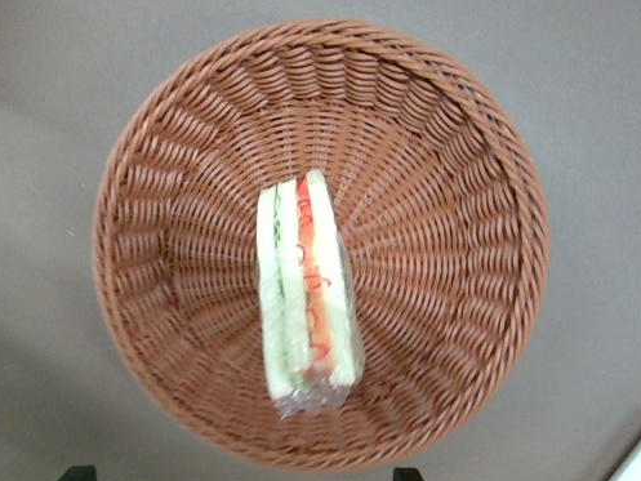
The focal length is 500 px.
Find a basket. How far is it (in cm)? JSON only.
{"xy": [412, 257], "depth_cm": 35.0}
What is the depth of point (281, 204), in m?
0.323
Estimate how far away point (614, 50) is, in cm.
32.0
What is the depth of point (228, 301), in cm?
37.6
